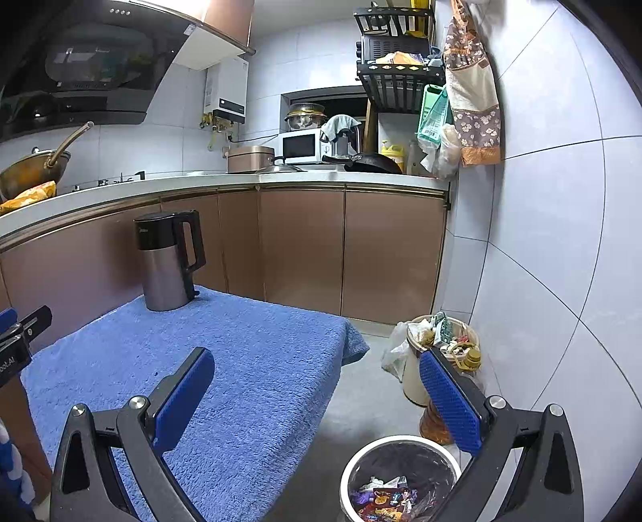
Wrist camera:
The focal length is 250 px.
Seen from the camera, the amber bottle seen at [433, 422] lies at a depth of 619 mm.
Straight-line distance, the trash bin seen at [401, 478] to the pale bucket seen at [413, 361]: 415 mm.
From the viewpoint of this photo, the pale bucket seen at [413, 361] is 772 mm away.
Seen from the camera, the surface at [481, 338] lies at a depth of 707 mm.
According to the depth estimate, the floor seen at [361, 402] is 846 mm from the camera.
